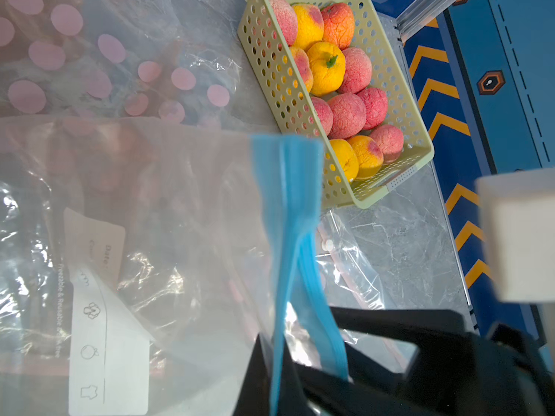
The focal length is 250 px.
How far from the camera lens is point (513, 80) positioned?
48.8 centimetres

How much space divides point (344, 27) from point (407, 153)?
0.704 feet

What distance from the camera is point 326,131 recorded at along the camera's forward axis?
0.341m

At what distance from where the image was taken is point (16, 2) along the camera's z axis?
224 millimetres

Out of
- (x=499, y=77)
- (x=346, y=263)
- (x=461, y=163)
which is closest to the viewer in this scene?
(x=346, y=263)

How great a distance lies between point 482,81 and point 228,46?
0.532 metres

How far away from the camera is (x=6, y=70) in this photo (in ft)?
0.713

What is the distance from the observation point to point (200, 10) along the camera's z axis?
0.330 m

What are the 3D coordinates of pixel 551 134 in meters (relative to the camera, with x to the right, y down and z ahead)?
(0.494, -0.124, 0.458)

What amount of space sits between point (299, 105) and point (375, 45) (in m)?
0.207

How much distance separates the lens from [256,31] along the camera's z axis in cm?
31.5

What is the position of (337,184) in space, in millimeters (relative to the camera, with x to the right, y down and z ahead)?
(75, -28, 315)

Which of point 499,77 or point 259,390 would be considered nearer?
point 259,390

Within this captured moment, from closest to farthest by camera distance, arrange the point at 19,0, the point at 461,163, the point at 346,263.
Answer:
the point at 19,0, the point at 346,263, the point at 461,163

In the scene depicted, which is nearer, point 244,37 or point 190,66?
point 190,66

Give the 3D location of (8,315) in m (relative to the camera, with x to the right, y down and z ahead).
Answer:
(-0.216, 0.081, 0.198)

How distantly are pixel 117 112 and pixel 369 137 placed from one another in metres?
0.356

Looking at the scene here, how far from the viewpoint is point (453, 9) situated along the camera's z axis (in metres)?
0.551

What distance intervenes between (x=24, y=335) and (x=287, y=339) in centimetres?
21.5

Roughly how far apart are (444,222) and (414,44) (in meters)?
0.423

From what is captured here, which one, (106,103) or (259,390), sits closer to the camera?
(259,390)

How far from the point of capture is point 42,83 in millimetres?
229

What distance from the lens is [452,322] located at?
0.401 ft
